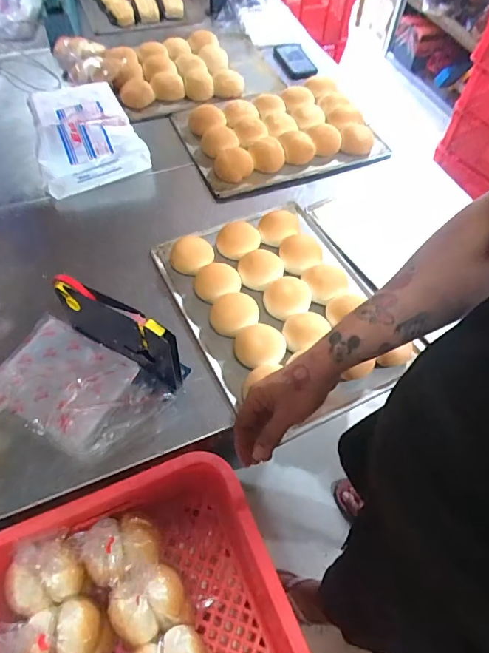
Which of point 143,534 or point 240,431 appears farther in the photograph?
point 143,534

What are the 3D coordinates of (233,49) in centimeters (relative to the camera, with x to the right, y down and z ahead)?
(-3.4, -82.3, 134.6)

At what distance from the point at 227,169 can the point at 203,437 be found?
2.028 feet

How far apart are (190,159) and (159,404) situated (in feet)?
2.06

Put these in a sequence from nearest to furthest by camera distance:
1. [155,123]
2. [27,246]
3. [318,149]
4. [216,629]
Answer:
[216,629]
[27,246]
[318,149]
[155,123]

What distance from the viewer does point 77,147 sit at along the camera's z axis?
0.99 m

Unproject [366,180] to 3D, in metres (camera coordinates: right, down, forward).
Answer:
(0.286, -0.340, 1.047)

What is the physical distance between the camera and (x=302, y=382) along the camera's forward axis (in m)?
0.48

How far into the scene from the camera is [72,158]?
0.99 metres

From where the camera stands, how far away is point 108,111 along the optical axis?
3.483ft

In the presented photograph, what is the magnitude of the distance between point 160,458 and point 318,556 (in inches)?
30.63

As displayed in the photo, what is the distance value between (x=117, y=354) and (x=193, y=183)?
1.546 feet

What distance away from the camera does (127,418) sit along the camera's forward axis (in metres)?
0.66

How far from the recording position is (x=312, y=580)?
1126 millimetres

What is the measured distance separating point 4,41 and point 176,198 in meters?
0.86

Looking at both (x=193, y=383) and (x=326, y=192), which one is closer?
(x=193, y=383)

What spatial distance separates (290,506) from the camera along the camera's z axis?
1.30m

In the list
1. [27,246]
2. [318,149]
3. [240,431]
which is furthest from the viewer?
[318,149]

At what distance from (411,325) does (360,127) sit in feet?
2.45

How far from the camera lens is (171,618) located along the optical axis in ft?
1.95

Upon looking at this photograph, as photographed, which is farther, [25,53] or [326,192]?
[25,53]

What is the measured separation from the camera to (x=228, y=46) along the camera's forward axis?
1.35 m

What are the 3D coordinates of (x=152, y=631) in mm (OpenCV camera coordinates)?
(-122, 404, 581)
